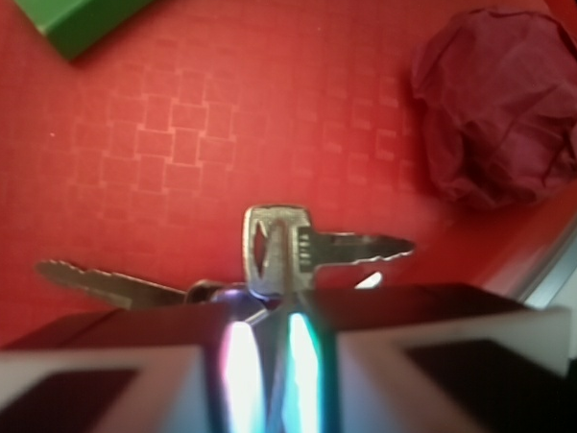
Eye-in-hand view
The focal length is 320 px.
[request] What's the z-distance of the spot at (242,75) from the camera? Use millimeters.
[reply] 90 mm
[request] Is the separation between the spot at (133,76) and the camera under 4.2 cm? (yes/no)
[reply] no
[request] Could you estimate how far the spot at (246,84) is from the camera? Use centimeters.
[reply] 9.0 cm
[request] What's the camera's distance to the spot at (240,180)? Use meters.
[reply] 0.089 m
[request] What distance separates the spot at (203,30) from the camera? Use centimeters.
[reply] 8.8 cm
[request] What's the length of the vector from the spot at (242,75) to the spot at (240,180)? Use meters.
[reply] 0.031 m
